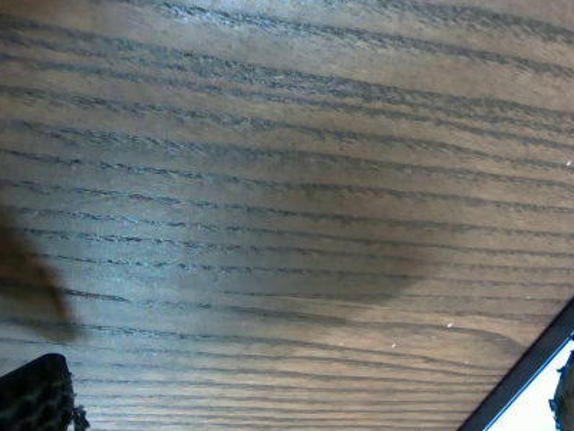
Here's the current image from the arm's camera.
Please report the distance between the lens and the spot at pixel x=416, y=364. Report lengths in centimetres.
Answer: About 15.1 centimetres
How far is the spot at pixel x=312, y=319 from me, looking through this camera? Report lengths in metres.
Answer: About 0.124 metres
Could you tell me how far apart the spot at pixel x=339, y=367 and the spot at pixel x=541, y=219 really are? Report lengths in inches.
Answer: About 2.8 inches
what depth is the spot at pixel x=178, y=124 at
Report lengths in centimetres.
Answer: About 8.4 centimetres
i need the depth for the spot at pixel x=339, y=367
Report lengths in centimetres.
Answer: About 13.9 centimetres
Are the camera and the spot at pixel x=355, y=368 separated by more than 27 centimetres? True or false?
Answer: False
